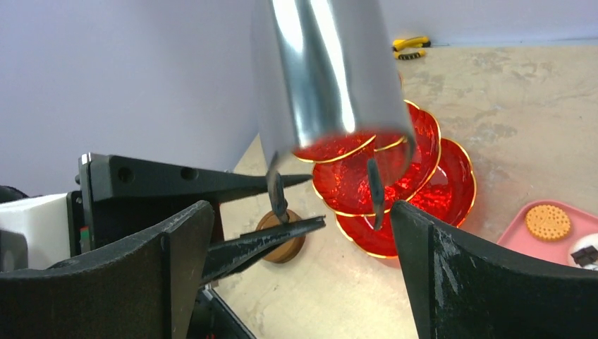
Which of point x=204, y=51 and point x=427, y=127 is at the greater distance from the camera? point x=204, y=51
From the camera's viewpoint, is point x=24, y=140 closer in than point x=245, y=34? yes
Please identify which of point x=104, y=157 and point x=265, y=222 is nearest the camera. point x=104, y=157
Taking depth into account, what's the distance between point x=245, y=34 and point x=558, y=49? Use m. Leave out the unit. 0.685
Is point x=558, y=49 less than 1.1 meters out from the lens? yes
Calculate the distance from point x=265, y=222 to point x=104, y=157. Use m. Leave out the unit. 0.507
